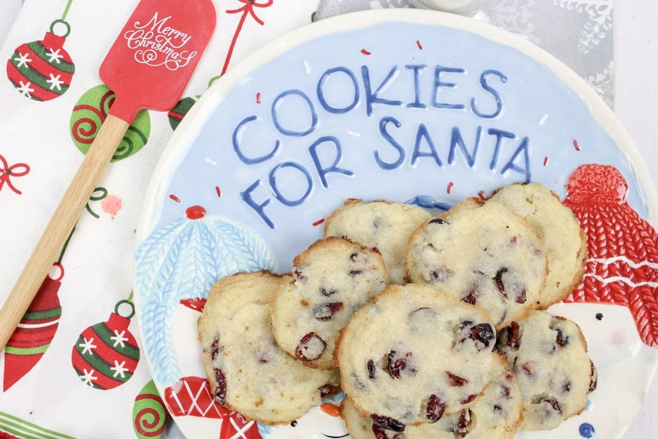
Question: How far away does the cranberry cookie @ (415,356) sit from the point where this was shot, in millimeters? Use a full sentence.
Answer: The cranberry cookie @ (415,356) appears at a camera distance of 328 mm.

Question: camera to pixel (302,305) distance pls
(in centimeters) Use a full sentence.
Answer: Pixel (302,305) has a depth from the camera of 34.3 cm.

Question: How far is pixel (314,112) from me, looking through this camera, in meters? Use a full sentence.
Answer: From the viewpoint of this photo, pixel (314,112) is 0.385 m away.

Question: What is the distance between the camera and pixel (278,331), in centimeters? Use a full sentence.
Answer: Pixel (278,331) appears at a camera distance of 34.4 cm.

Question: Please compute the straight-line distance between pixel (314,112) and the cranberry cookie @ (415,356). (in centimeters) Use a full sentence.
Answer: From pixel (314,112) to the cranberry cookie @ (415,356) it is 13.3 cm.

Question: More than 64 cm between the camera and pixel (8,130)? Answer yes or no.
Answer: no

